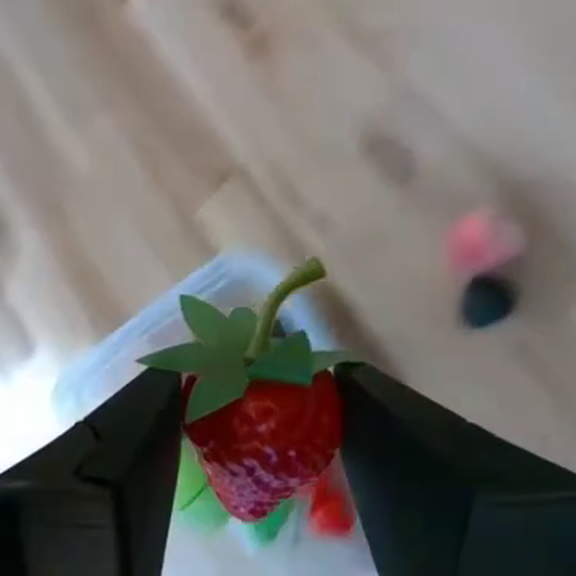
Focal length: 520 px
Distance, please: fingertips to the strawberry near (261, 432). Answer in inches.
0.8 in
